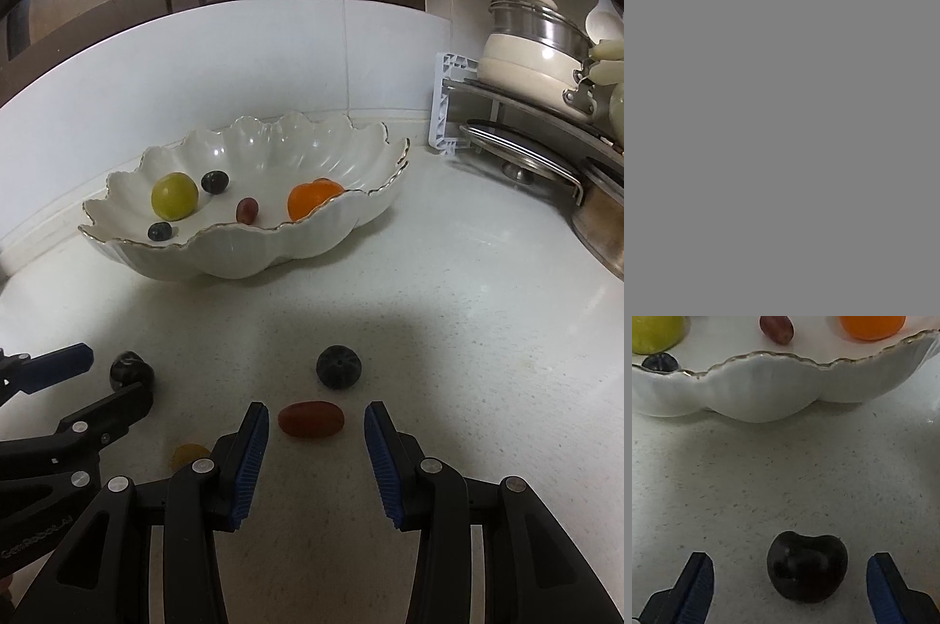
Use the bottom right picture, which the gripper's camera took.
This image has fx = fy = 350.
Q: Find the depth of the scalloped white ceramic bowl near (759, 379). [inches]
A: around 4.7 in
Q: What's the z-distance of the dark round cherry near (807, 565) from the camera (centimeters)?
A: around 11.9 cm
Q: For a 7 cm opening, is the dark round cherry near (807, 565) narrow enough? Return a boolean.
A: true
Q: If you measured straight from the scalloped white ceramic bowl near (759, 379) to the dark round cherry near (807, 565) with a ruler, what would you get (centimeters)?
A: around 6.6 cm
